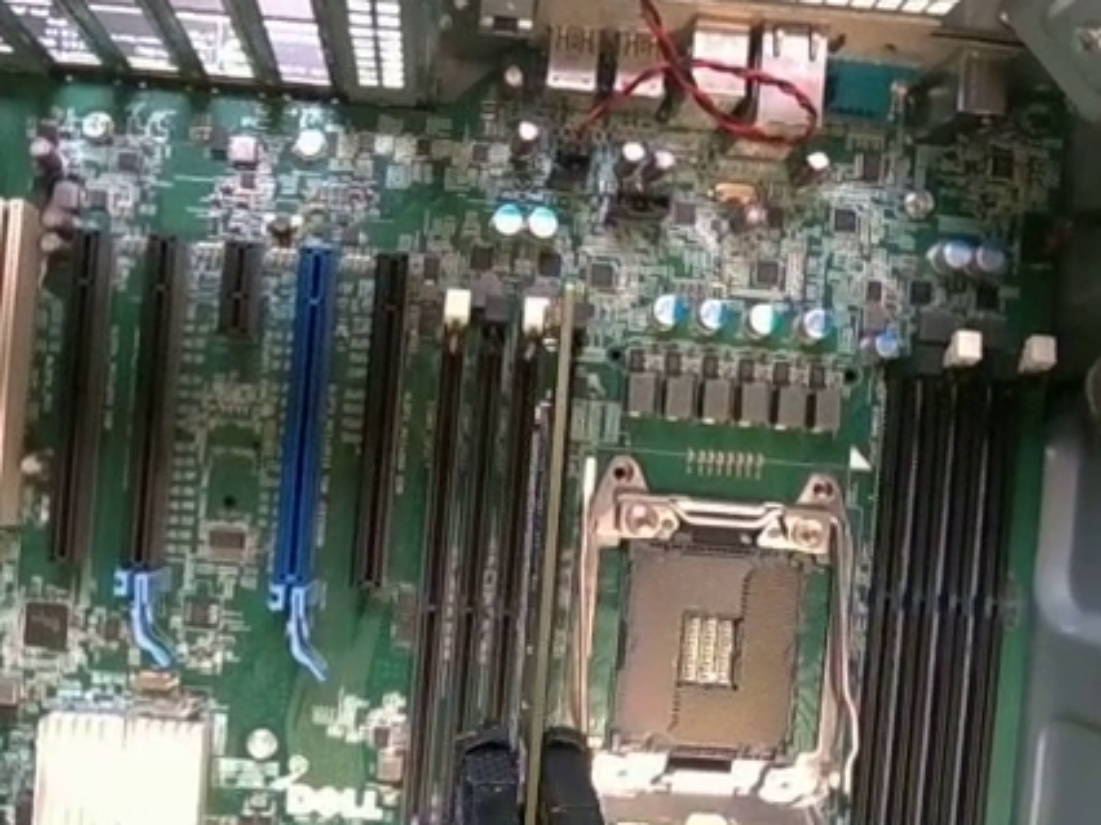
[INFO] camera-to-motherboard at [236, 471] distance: 0.279 meters.
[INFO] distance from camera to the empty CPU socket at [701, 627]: 0.281 meters.
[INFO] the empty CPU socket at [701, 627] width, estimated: 0.048 meters.
